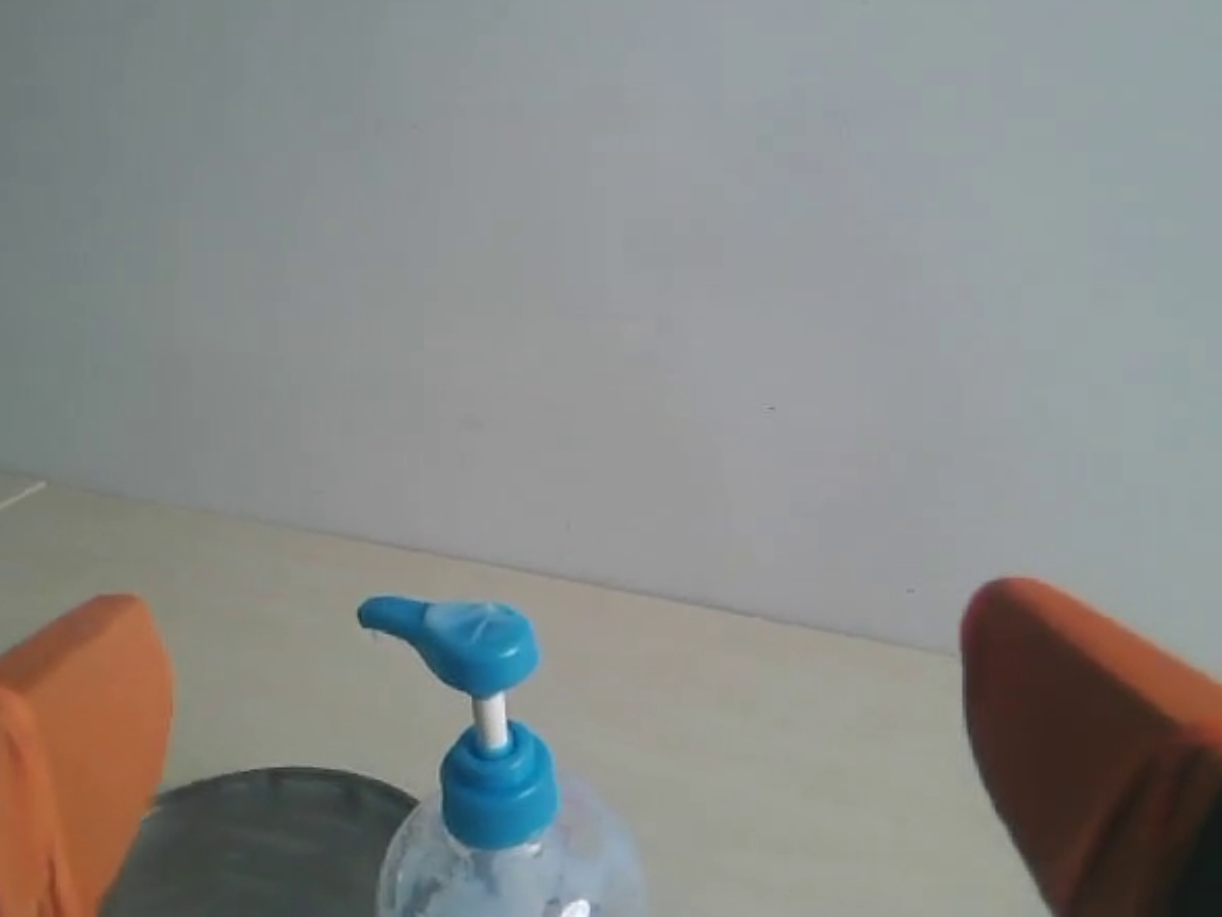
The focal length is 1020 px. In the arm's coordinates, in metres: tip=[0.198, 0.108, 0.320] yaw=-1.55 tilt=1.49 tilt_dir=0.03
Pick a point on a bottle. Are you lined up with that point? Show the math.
Bottle: at (512, 839)
Going straight down, the gripper lands: below the picture
Error right in the picture ~ -0.026 m
Error up in the picture ~ 0.120 m
Picture right, in the arm's axes = (cos(yaw), sin(yaw)) = (cos(-1.55), sin(-1.55)) = (0.021, -1.000)
Picture up, in the arm's axes = (-sin(yaw), cos(yaw)) = (1.000, 0.021)
Move = error right * picture right + error up * picture up = -0.026 * (0.021, -1.000) + 0.120 * (1.000, 0.021) = (0.119, 0.029) m
New position = tip + move = (0.198, 0.108) + (0.119, 0.029) = (0.317, 0.137) m
Length of the move = sqrt(0.119**2 + 0.029**2) = 0.122 m
Lined up (within 0.02 m)? 0.122 >= 0.02, so no
